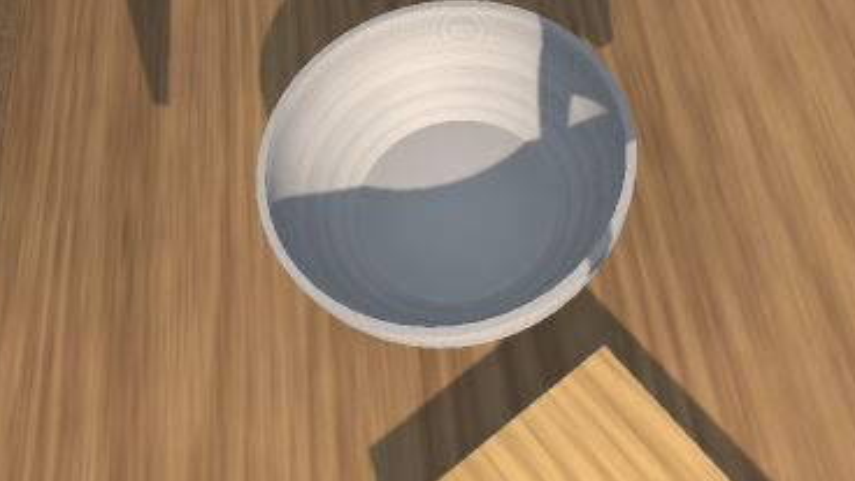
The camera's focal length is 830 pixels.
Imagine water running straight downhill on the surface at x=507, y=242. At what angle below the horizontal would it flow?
Approximately 0 deg.
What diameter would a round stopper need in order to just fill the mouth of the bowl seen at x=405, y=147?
Approximately 102 millimetres.
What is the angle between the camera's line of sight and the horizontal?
Approximately 65 deg.
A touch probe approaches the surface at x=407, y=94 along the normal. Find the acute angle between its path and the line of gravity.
Approximately 47 deg.
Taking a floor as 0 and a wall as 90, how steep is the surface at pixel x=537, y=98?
Approximately 49 deg.
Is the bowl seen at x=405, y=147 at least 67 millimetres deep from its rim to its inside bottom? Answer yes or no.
No.
